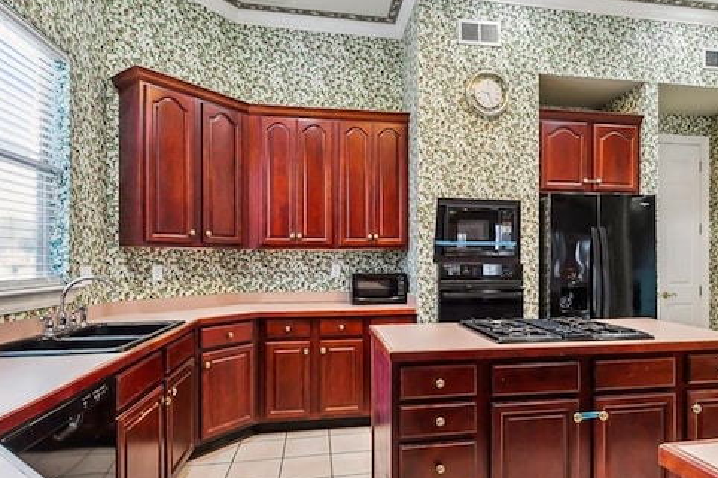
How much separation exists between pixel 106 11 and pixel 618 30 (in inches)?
156

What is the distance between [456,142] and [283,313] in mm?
1881

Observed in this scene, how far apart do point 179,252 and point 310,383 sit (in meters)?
1.45

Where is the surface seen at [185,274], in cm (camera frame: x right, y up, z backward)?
(-136, -29, -371)

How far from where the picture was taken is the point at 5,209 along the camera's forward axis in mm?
2396

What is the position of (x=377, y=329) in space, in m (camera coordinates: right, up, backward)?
(0.10, -0.47, -2.31)

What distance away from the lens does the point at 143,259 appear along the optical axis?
3476mm

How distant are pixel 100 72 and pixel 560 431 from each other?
3559mm

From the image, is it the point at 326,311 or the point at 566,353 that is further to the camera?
the point at 326,311

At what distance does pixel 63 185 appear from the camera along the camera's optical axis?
9.29 ft

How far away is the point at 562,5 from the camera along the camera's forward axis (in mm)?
3738

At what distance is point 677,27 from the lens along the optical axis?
3.88 m

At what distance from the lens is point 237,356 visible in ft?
10.7

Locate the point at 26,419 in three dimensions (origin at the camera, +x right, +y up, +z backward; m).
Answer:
(-0.90, -0.50, -1.29)

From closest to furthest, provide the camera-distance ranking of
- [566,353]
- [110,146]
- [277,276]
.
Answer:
[566,353], [110,146], [277,276]

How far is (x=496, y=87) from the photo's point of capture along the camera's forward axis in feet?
11.9

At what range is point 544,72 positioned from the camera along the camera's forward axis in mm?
3705

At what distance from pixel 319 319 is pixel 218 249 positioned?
3.62ft

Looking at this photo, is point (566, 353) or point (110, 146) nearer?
point (566, 353)

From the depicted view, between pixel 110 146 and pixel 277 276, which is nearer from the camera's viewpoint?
pixel 110 146

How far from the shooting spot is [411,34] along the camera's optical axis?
12.5 feet

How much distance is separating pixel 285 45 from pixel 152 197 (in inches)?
74.9

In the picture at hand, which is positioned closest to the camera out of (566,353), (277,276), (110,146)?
(566,353)
